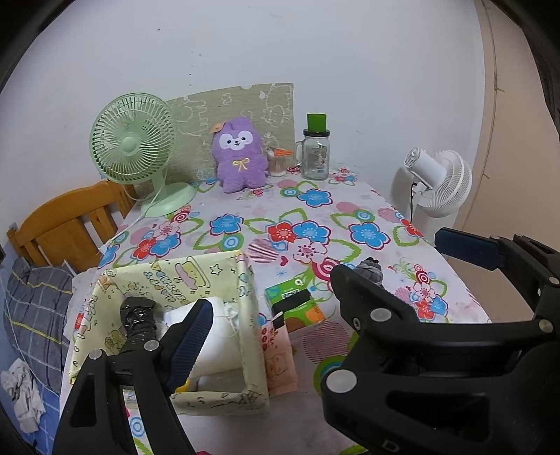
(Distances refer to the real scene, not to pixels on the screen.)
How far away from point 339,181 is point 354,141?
0.767 ft

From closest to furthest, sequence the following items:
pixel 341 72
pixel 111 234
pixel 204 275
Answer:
pixel 204 275, pixel 341 72, pixel 111 234

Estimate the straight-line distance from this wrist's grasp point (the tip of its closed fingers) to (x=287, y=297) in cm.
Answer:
13.6

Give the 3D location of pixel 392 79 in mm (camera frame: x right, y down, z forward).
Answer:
(399, -596, 527)

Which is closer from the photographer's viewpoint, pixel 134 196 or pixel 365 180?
pixel 134 196

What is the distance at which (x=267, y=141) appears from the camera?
2.034 ft

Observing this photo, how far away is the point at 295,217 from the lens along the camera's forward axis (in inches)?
17.39

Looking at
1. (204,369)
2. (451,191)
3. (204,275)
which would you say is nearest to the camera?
(204,369)

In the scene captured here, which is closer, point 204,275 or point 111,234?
point 204,275

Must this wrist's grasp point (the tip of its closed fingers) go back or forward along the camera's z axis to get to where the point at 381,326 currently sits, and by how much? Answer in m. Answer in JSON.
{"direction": "back", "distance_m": 0.076}

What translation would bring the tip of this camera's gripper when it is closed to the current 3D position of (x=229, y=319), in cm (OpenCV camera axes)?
(-5.6, 4.6, 8.6)

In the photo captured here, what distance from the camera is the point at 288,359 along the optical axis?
198mm

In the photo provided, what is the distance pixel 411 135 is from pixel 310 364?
2.953 ft

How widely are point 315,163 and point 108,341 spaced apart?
1.921ft

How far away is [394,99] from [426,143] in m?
0.28

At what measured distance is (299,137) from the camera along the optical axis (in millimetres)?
633

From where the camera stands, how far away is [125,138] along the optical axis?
311 mm

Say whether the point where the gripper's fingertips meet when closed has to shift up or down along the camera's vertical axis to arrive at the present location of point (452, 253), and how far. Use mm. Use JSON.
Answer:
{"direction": "up", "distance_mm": 29}

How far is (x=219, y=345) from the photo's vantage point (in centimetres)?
19.2

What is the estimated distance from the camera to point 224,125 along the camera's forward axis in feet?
1.73

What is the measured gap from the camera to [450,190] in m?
0.56

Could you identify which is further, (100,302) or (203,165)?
(203,165)

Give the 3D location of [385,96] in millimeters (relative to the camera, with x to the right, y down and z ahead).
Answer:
(373, -532, 573)

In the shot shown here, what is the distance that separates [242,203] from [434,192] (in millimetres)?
677

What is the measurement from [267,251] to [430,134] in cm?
90.5

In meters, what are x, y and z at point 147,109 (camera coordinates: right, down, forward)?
(-0.273, -0.275, 0.310)

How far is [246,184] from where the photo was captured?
1.796 ft
